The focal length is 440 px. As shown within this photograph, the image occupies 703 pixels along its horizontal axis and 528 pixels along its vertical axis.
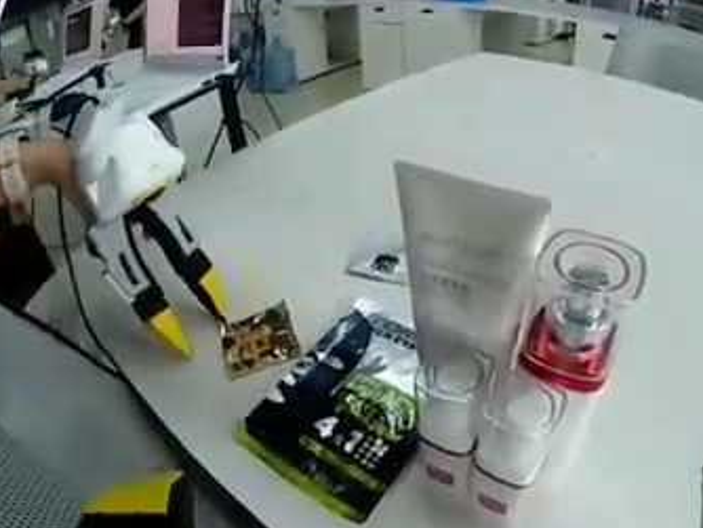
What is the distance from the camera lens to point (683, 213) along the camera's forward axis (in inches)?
16.30

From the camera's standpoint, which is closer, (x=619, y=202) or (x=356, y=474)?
(x=356, y=474)

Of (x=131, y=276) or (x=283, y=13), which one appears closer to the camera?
(x=131, y=276)

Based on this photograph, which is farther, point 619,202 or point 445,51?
point 445,51

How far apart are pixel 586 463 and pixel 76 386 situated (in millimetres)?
420

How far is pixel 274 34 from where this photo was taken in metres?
3.424

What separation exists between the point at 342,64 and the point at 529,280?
13.294 ft

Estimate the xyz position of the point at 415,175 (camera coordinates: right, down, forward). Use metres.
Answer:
(0.023, -0.032, 0.158)

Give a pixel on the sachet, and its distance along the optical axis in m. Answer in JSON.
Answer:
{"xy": [262, 337], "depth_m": 0.359}

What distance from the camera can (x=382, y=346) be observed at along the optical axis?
0.328 m

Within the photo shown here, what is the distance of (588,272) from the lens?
0.442 ft

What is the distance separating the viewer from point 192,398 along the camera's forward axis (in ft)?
1.043

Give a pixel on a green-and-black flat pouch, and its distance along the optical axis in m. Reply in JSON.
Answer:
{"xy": [337, 411], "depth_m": 0.288}

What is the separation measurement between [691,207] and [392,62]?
2802 millimetres

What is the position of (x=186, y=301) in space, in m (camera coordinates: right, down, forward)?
(-0.163, 0.035, 0.412)

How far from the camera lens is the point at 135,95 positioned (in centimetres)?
62.7

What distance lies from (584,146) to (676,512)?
1.764 ft

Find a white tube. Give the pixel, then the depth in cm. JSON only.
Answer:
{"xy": [462, 282], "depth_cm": 16.3}

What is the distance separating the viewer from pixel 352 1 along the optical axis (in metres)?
2.863

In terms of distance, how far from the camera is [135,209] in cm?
32.7
